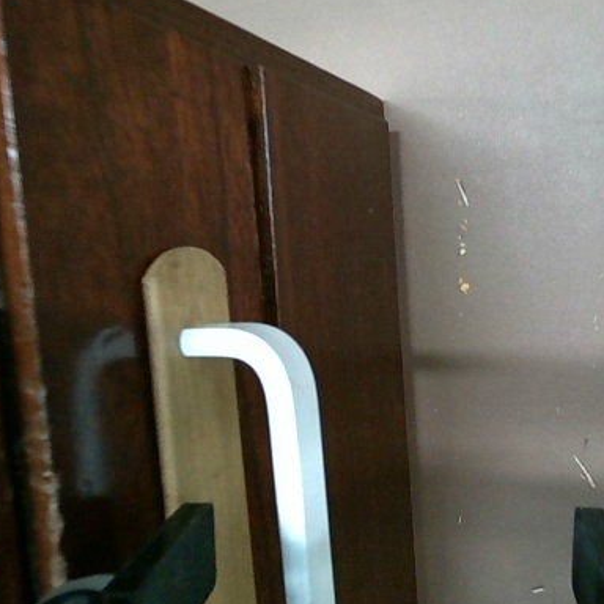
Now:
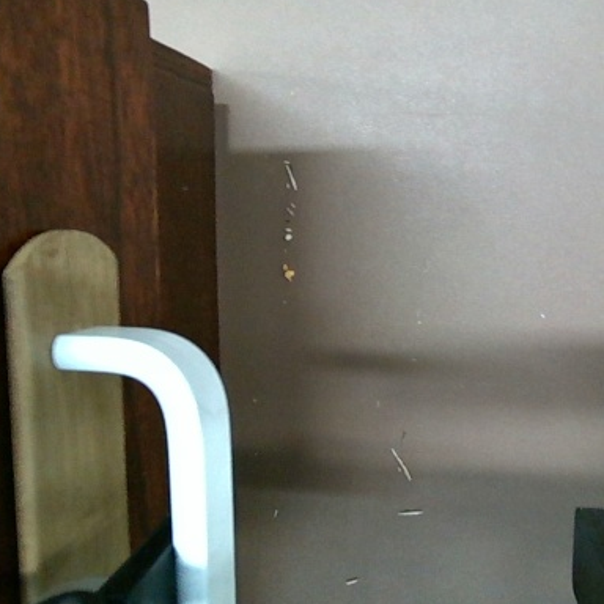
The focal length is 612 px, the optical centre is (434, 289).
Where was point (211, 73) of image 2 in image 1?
[383, 104]
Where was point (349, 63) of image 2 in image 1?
[514, 80]
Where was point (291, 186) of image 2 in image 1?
[463, 202]
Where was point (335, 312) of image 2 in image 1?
[511, 321]
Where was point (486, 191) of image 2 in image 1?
out of view
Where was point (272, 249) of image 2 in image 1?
[449, 263]
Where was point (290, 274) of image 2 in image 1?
[465, 287]
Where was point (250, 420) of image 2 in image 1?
[432, 429]
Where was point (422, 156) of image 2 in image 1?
[591, 162]
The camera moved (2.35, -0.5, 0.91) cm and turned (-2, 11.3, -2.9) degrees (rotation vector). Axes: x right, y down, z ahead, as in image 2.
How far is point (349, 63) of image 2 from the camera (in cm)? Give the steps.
In image 1: (514, 80)
Lens distortion: small
Corrected for the turn = (514, 80) rotated by (2, -11.3, 2.9) degrees = (404, 59)
Disparity in x = 404 - 349 = 55 px
Pixels from centre = 404 - 434 = -30 px
Depth = (focal length * move right - pixels from centre * move ahead) / disparity = (612 * 2.35 - (-30) * 0.91) / 55 = (1438.2 - (-27.3)) / 55 = 1465.5 / 55 = 26.6 cm
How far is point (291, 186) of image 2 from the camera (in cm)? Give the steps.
In image 1: (463, 202)
Lens distortion: small
Corrected for the turn = (463, 202) rotated by (2, -11.3, 2.9) degrees = (346, 178)
Disparity in x = 346 - 291 = 55 px
Pixels from centre = 346 - 434 = -88 px
Depth = (focal length * move right - pixels from centre * move ahead) / disparity = (612 * 2.35 - (-88) * 0.91) / 55 = (1438.2 - (-80.08)) / 55 = 1518.28 / 55 = 27.6 cm
